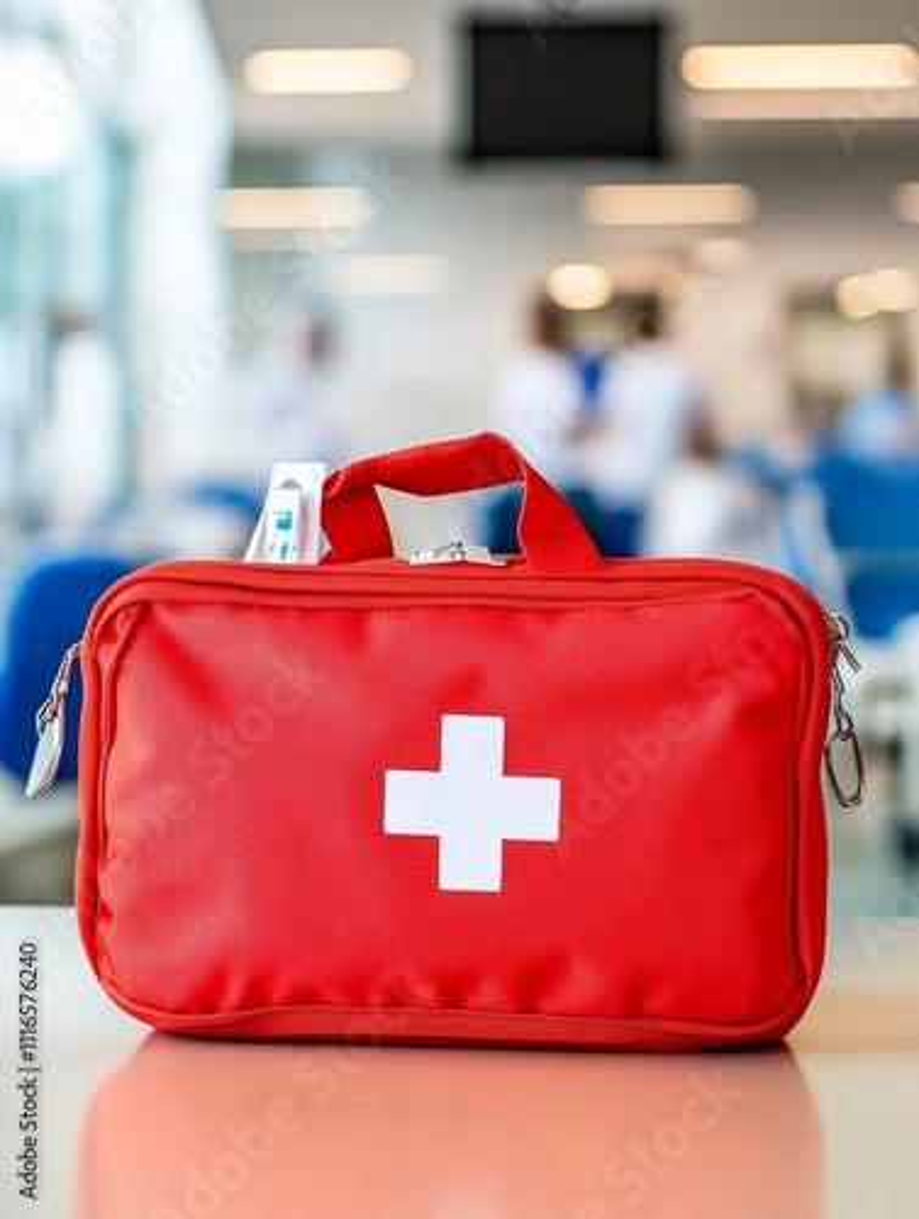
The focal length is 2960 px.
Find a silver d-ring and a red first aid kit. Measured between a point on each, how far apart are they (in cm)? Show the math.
Silver d-ring: at (856, 766), depth ≈ 98.3 cm
Red first aid kit: at (459, 786), depth ≈ 91.4 cm
Difference in the image plane ≈ 13.2 cm
Depth difference = 98.3 - 91.4 = 6.9 cm
Total distance = sqrt(difference in the image plane^2 + depth difference^2) = sqrt(13.2^2 + 6.9^2) = 14.9 cm
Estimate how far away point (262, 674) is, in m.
0.938
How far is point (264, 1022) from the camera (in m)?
0.936
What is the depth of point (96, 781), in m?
0.962
